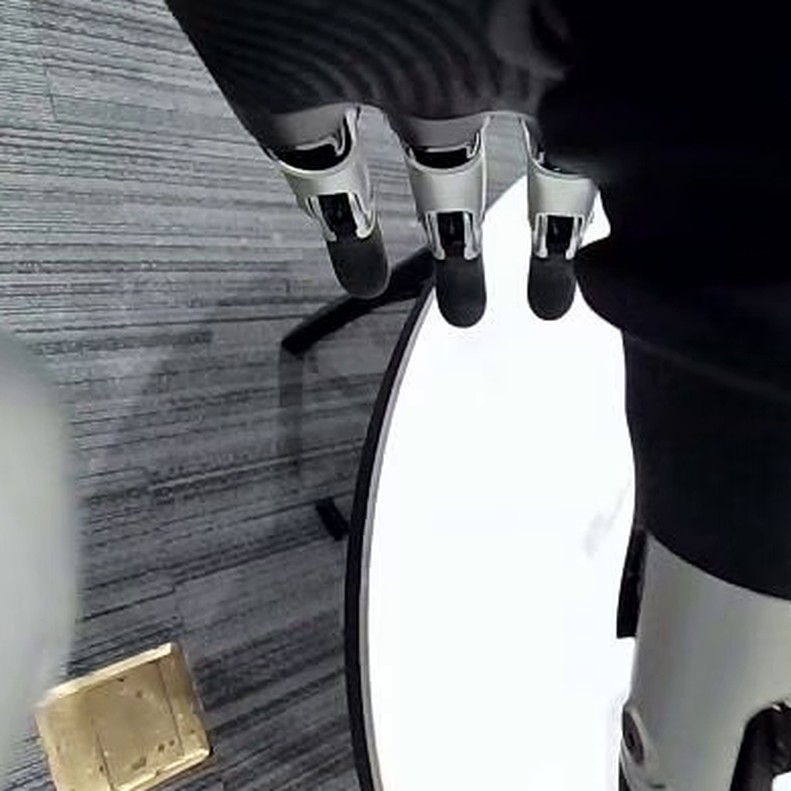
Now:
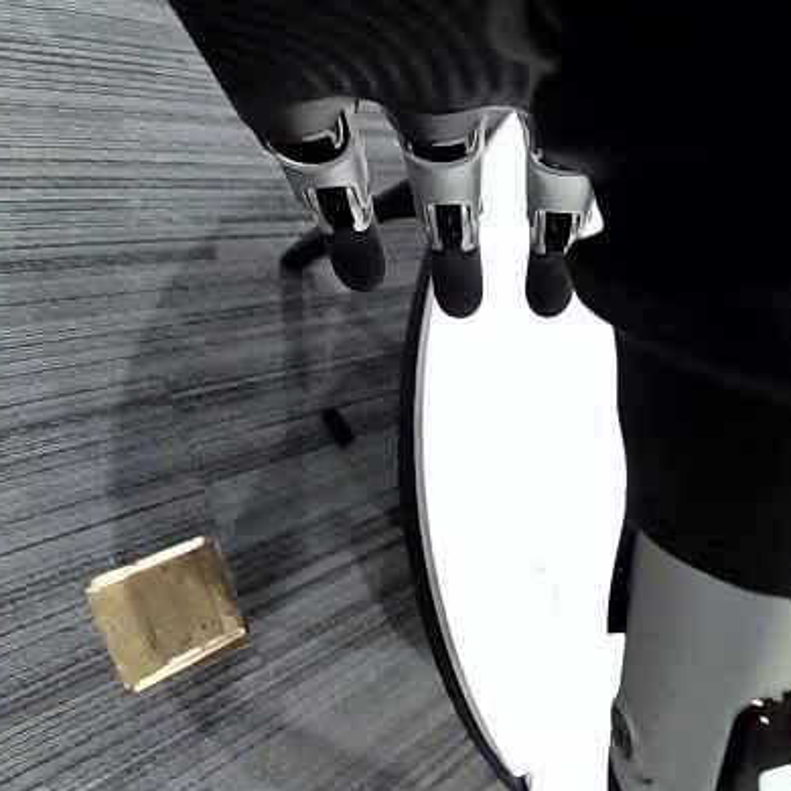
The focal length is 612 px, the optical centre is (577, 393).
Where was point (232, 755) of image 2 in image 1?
out of view
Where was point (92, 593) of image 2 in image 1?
[38, 708]
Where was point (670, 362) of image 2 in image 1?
on the gripper
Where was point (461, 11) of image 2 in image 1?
on the gripper
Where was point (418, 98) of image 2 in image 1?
on the gripper
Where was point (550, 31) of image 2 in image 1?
on the gripper
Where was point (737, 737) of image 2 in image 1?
on the gripper
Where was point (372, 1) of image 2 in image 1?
on the gripper
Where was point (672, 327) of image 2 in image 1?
on the gripper
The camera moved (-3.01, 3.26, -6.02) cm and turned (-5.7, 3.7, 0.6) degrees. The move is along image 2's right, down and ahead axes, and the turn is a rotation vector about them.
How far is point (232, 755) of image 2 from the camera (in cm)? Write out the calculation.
Match in image 1: out of view, so can't triangulate
Estimated depth ≈ 60.7 cm
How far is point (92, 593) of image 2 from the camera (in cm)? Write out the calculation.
Match in image 1: (38, 708)
Lens distortion: small
Without the rotation = (38, 708) rotated by (5.7, -3.7, -0.6) degrees = (-5, 656)
Shift in x = -5 − 92 = -97 px
Pixels from centre = -5 − 577 = -582 px
Depth = (focal length × move right − pixels from centre × move ahead) / shift = (612 × (-3.01) − (-582) × (-6.02)) / (-97) = (-1842.12 − 3503.64) / (-97) = -5345.76 / (-97) = 55.1 cm
